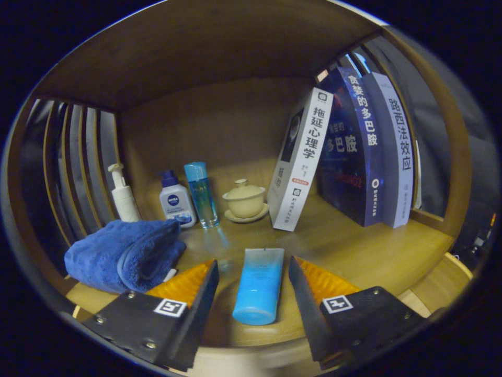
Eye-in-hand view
How wide is the lidded cup, for grasping purposes? (Unit: meters) -> Close to 0.069 m.
What is the Euclidean distance between the towel seen at column 125, row 254 and the lidded cup seen at column 244, row 199? (Unit: meters) -> Somewhere around 0.206 m.
Say the depth of the towel. (Unit: meters) -> Around 0.121 m.
Hey, which is nearer the camera, the lidded cup or the blue tube? -> The blue tube is the nearer one.
